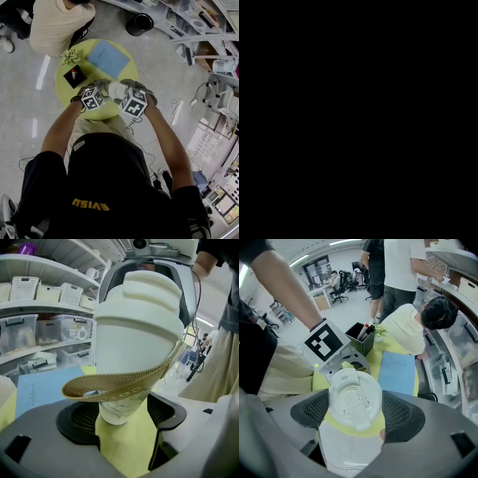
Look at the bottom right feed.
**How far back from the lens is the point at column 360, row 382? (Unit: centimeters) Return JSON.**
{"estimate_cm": 10.2}

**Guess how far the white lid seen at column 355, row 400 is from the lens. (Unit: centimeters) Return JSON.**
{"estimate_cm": 9.0}

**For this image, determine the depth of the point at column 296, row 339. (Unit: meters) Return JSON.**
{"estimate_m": 1.502}

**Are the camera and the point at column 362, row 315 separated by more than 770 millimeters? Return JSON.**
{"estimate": true}

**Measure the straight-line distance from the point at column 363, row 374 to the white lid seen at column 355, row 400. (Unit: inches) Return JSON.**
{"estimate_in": 1.6}

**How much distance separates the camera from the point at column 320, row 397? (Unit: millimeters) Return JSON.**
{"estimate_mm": 70}

